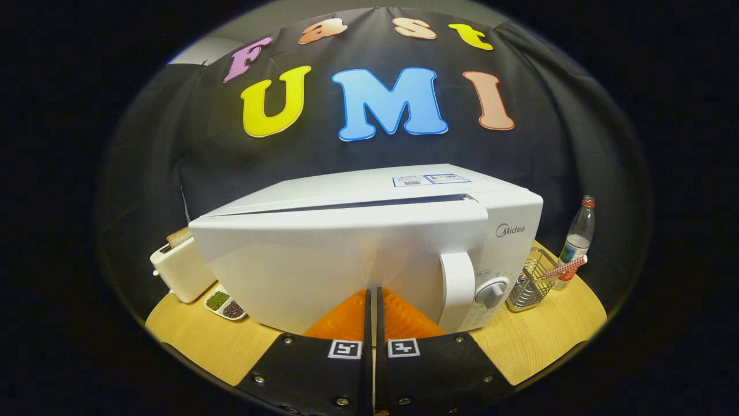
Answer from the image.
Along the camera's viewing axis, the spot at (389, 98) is forty-seven centimetres out.
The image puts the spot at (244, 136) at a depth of fifty-one centimetres.
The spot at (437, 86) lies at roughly forty-four centimetres from the camera.
